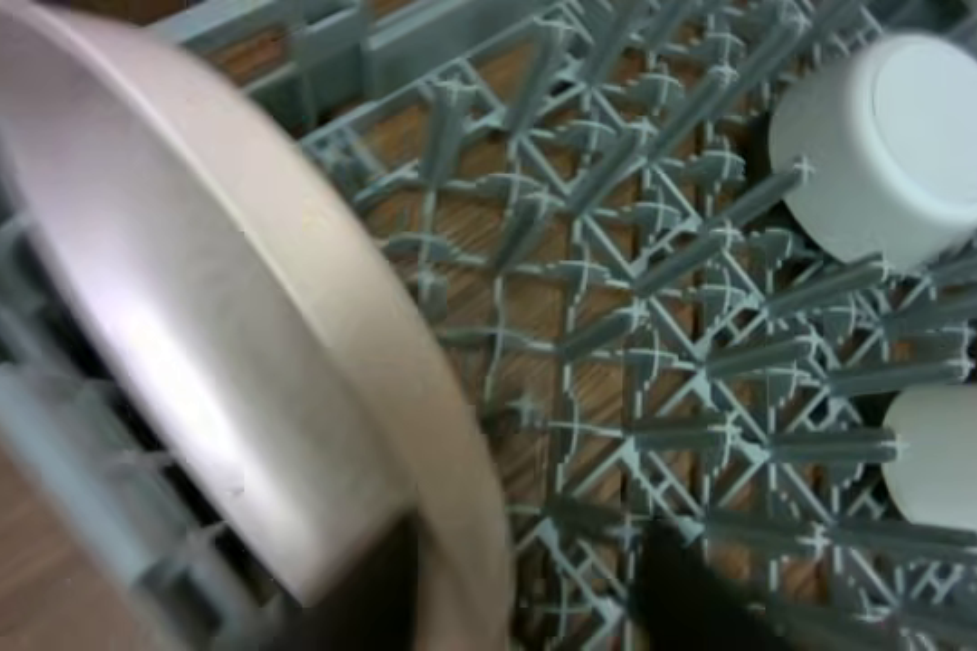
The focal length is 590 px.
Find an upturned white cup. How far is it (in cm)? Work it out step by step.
Pixel: (896, 147)
Opposite edges: (845, 56), (949, 246)
Size in pixels = sqrt((949 - 845)**2 + (246 - 56)**2) = 217 px
Physical size ~ 10.2 cm
Distance = focal length * physical size / size in pixels = 590 * 10.2 / 217 = 27.7 cm
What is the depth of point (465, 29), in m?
0.28
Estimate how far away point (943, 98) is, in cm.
26.6
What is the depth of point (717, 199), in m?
0.32
